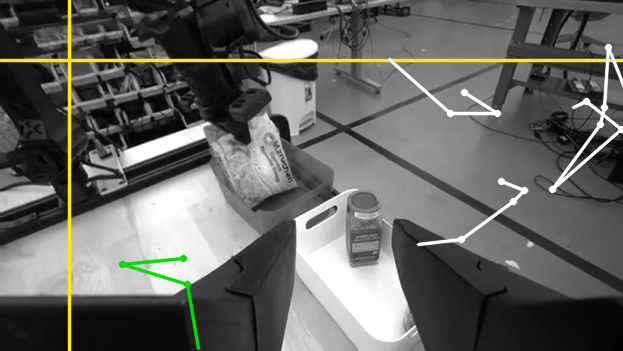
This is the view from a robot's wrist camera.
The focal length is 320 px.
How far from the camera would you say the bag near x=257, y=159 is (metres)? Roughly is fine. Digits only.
0.5
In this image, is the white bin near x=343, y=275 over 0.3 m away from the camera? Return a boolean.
True
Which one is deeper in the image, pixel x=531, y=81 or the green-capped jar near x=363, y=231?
pixel x=531, y=81
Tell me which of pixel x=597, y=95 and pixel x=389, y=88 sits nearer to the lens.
pixel x=597, y=95
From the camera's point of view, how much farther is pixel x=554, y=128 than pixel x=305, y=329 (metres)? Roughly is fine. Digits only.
1.9
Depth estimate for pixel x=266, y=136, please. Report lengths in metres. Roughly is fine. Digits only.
0.5
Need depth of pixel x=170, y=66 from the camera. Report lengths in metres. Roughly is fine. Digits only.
2.1
